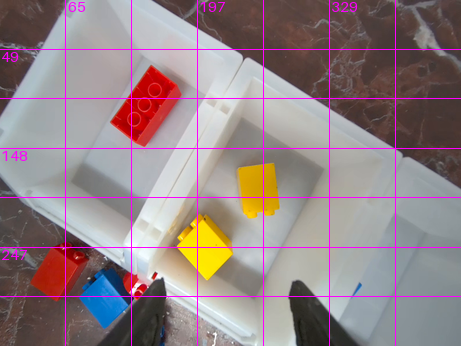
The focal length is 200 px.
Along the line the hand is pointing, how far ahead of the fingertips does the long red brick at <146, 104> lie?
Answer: The axial distance from the jaws to the long red brick at <146, 104> is 138 millimetres.
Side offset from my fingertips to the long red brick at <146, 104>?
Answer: The off-center distance of the long red brick at <146, 104> from the gripper centerline is 73 millimetres to the left.
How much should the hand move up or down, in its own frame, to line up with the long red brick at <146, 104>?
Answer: Aligning the fingers with the long red brick at <146, 104>, as seen in the wrist camera, takes a vertical move of 59 millimetres up.
